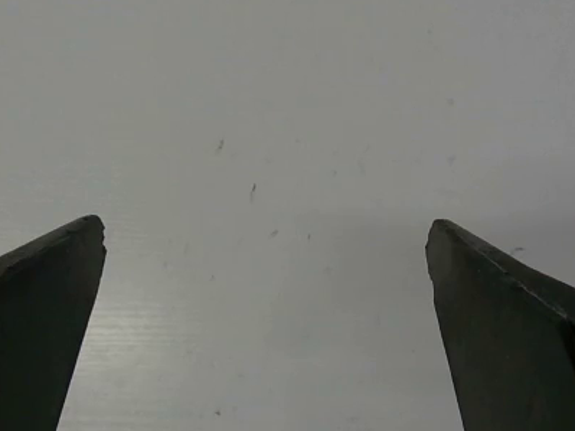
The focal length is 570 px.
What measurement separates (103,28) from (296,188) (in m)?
0.18

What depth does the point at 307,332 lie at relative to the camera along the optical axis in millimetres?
309

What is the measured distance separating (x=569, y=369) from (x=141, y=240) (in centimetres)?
27.9

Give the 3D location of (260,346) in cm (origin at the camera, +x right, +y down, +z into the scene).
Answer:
(-1.5, 6.9, 30.8)

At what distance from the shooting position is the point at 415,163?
0.34 m

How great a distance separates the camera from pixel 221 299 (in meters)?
0.32

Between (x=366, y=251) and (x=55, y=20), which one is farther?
(x=55, y=20)

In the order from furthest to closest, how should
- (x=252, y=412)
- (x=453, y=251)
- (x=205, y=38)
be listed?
(x=205, y=38)
(x=252, y=412)
(x=453, y=251)

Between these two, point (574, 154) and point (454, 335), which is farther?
point (574, 154)

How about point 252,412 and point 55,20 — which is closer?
point 252,412

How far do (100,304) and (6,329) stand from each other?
0.731 feet

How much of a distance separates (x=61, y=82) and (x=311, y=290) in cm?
21.2

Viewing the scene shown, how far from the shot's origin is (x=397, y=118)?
1.144ft

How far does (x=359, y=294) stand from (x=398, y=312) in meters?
0.02

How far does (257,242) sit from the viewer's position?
12.82 inches

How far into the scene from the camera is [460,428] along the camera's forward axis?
0.29 m

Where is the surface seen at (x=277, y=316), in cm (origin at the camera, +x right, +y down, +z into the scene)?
(-0.6, 5.4, 31.2)

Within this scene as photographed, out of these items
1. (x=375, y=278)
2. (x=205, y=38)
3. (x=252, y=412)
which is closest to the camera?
(x=252, y=412)

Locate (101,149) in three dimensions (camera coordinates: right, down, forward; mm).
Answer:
(-115, -41, 347)

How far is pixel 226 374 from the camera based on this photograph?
30.3 cm

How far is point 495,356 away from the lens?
0.341ft

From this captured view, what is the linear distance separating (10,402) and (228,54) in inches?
11.72

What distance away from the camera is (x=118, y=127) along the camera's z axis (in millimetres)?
352
